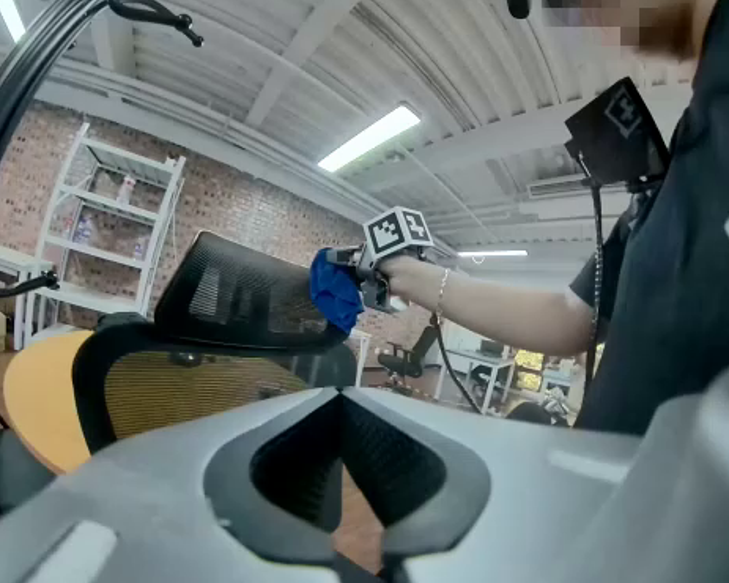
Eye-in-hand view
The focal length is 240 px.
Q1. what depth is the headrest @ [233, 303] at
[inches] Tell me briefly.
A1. The headrest @ [233, 303] is at a depth of 12.3 inches.

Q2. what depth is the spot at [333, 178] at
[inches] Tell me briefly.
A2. The spot at [333, 178] is at a depth of 109.3 inches.

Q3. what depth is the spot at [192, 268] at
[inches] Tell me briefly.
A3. The spot at [192, 268] is at a depth of 9.8 inches.

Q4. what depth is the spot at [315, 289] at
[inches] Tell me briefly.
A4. The spot at [315, 289] is at a depth of 17.5 inches.

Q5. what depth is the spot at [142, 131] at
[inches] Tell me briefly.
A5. The spot at [142, 131] is at a depth of 61.4 inches.

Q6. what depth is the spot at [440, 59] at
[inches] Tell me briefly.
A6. The spot at [440, 59] is at a depth of 50.4 inches.

